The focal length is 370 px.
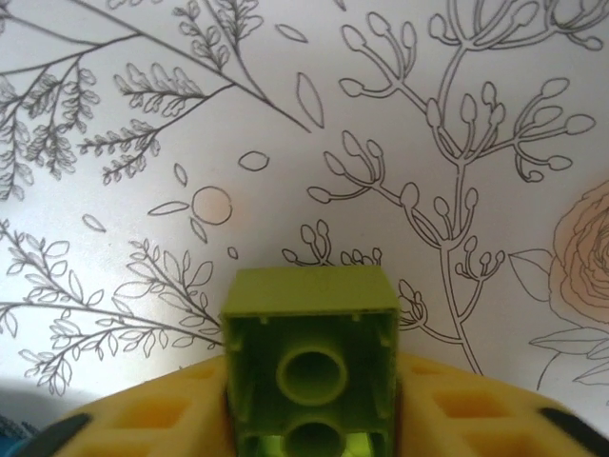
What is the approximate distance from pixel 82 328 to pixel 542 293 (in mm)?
113

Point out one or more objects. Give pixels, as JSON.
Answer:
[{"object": "green lego", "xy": [313, 353]}]

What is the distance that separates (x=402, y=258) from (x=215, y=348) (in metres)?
0.05

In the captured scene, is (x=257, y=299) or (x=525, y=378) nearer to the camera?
(x=257, y=299)

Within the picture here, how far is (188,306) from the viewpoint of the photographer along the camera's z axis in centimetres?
9.0

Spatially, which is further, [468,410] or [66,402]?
[66,402]

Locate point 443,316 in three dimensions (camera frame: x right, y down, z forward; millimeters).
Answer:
(33, 21, 90)

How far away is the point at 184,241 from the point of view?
3.35 inches

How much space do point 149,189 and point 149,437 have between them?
0.161ft

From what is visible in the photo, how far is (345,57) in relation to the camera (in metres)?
0.07

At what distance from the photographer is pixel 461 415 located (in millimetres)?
71

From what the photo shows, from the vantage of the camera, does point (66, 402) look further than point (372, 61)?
Yes

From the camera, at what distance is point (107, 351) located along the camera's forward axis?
9.4cm

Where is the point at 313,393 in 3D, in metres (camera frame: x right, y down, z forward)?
(0.001, 0.032, 0.073)

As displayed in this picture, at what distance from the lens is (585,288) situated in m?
0.09

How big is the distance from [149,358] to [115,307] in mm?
16

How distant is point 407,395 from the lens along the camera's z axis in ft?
0.23

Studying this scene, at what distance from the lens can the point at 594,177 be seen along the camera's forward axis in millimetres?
80
